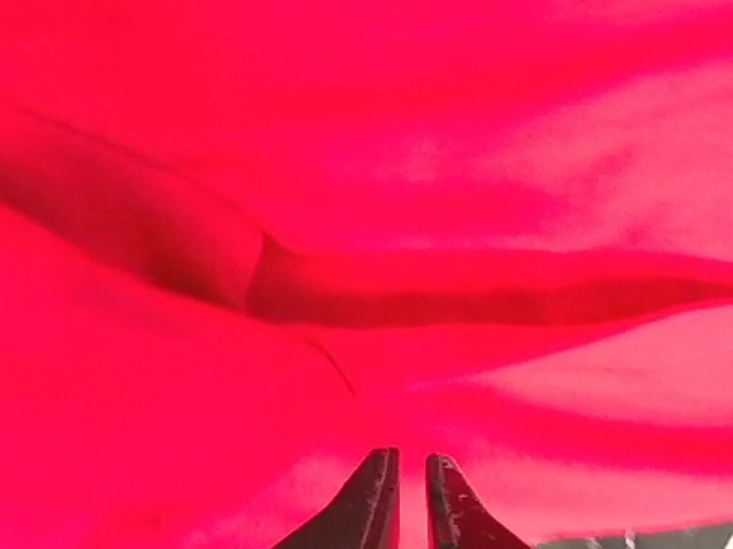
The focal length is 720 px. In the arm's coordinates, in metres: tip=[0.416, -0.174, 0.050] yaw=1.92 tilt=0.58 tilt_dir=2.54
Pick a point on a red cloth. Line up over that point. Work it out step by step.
Red cloth: at (617, 219)
Going straight down, the gripper lands at: (356, 400)
Gap right in the image: about 0.077 m
Gap up in the image: about 0.031 m
Image right, in the arm's axes = (cos(yaw), sin(yaw)) = (cos(1.92), sin(1.92)) = (-0.342, 0.940)
Image up, in the arm's axes = (-sin(yaw), cos(yaw)) = (-0.940, -0.342)
Move = gap right * image right + gap up * image up = 0.077 * (-0.342, 0.940) + 0.031 * (-0.940, -0.342) = (-0.055, 0.062) m
Target = tip + move = (0.416, -0.174) + (-0.055, 0.062) = (0.361, -0.112) m
Length of the move = sqrt((-0.055)^2 + 0.062^2) = 0.083 m
Lined up to begin with (within 0.02 m)? 0.083 >= 0.02, so no
